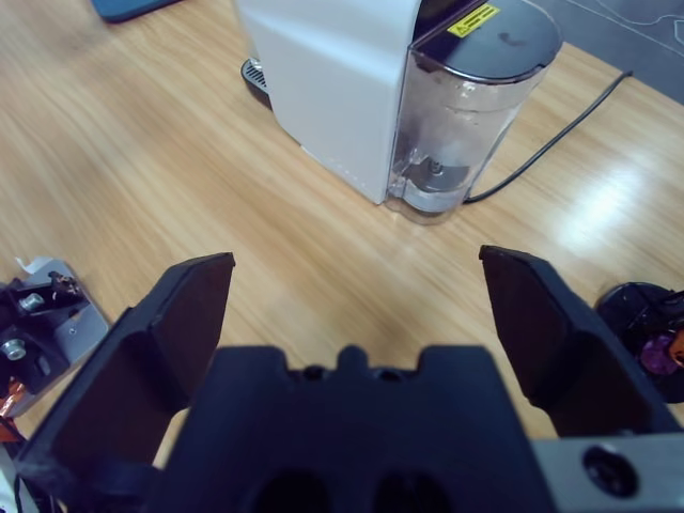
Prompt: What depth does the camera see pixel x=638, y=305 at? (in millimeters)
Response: 292 mm

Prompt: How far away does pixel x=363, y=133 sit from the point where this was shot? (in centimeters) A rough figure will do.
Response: 28 cm

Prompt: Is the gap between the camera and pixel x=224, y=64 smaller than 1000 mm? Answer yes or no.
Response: yes

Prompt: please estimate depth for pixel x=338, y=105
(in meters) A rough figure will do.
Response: 0.28 m

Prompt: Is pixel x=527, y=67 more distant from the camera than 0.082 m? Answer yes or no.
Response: yes

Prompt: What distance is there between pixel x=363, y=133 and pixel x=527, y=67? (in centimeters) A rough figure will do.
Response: 13 cm

